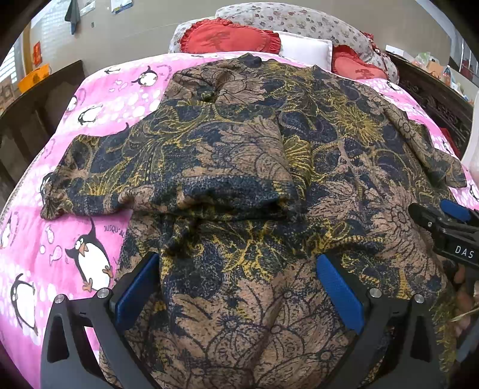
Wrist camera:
The pink penguin-print blanket seen at <107, 232> — depth? Tell me briefly. Its depth is about 11 cm.
From the camera's point of view, is the floral-print shirt seen at <254, 167> or point <221, 48> farther away? Tell me briefly. Looks like point <221, 48>.
Let me know the depth of point <143, 96>. Tell me briefly. Estimated at 21 cm.
How far from the camera would you say point <256, 322> is? Tell me briefly. The camera is 8 cm from point <256, 322>.
Which one is closer up, point <295, 176> or point <216, 104>? Tell me briefly. Point <295, 176> is the nearer one.
